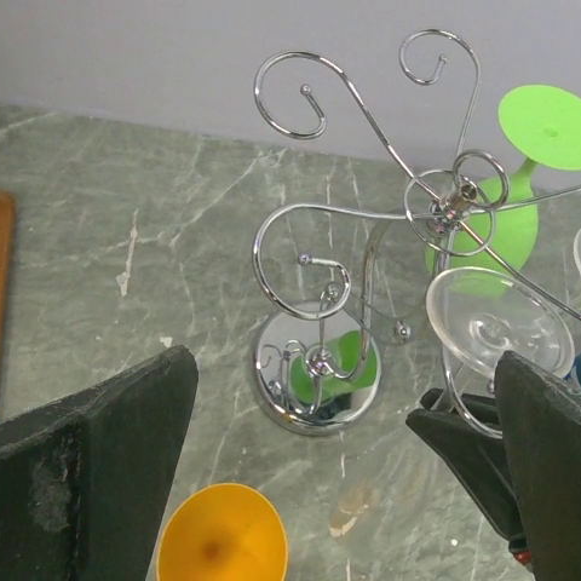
Taken left-right from the claw, the orange bowl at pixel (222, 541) is located 104 mm to the left.
To be level with the orange bowl, the gripper must still advance 23 mm.
